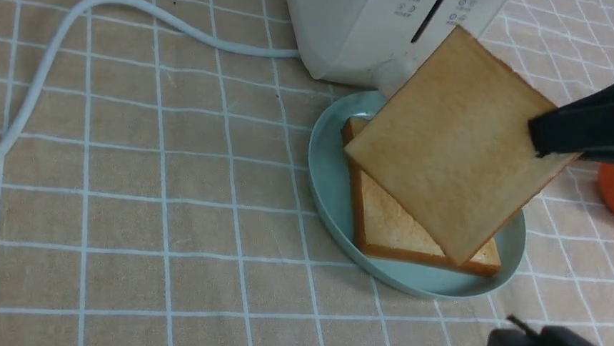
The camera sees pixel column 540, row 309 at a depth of 49.8 centimeters.
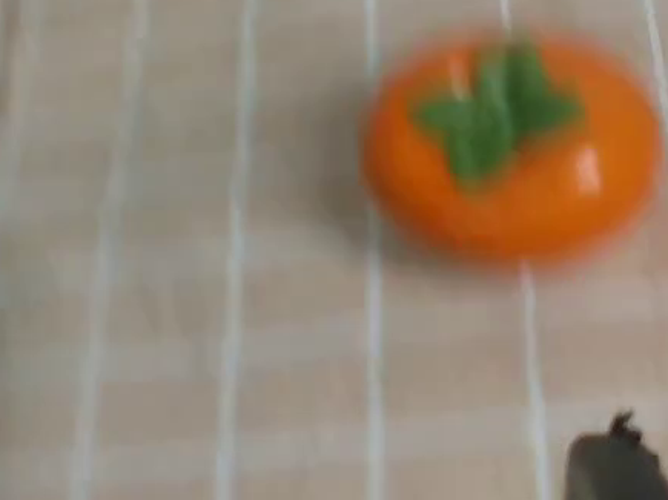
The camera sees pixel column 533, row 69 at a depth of 42.2 centimeters.
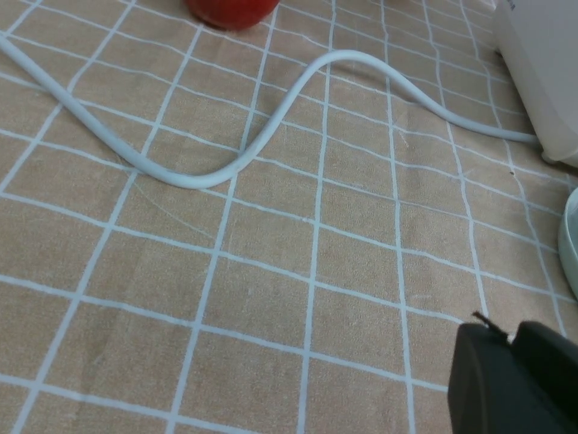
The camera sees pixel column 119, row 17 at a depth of 35.2 centimeters.
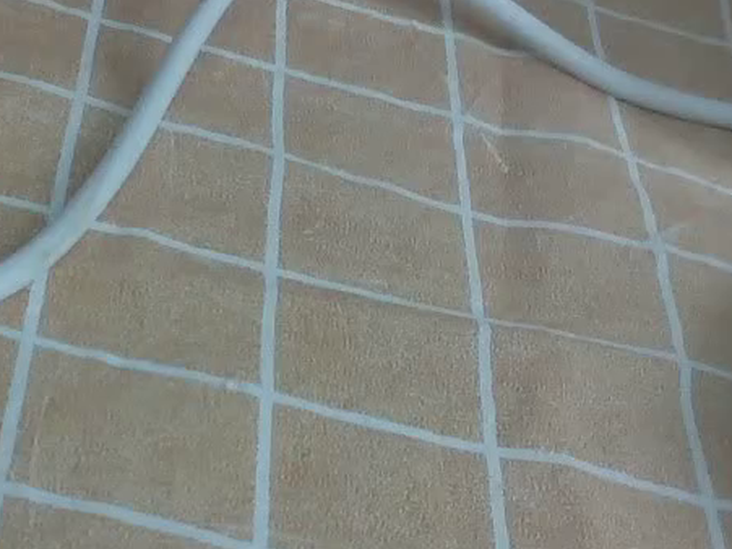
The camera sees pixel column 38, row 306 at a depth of 28.0 centimeters.
